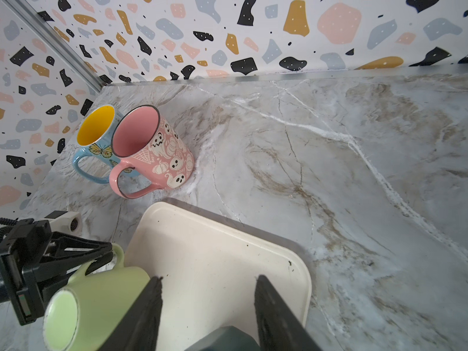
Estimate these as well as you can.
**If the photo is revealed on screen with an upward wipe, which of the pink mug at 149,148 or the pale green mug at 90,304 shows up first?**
the pale green mug

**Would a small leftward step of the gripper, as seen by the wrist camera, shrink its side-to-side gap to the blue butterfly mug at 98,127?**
yes

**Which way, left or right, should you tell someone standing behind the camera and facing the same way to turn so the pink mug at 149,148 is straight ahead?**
left

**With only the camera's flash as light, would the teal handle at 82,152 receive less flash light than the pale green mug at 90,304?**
yes

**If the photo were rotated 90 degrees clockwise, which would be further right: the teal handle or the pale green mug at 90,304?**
the teal handle

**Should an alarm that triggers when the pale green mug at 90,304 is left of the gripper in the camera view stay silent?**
no

